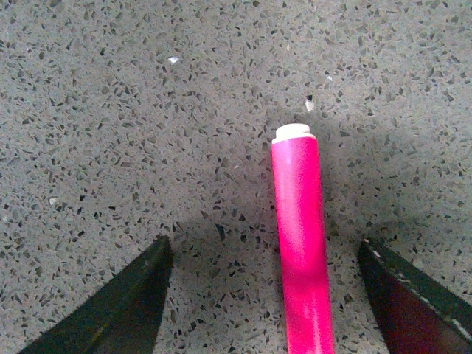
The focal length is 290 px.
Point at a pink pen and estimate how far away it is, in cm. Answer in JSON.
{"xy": [296, 160], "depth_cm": 9.2}
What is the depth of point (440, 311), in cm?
6.4
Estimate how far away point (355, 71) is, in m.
0.107
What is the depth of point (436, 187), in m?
0.103
